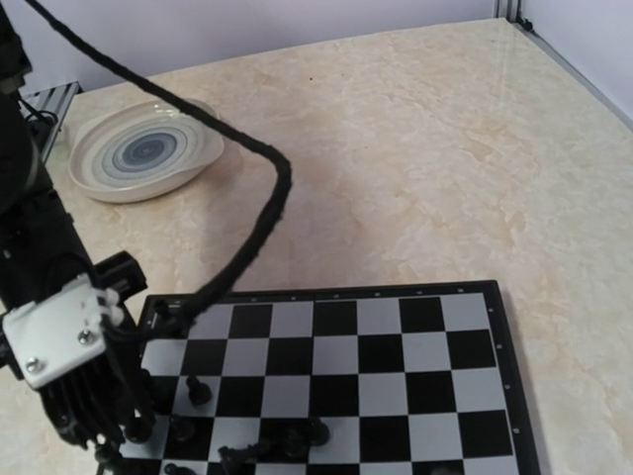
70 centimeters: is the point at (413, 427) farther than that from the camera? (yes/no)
No
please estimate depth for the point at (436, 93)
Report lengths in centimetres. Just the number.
61.1
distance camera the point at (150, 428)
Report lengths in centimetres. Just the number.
31.5
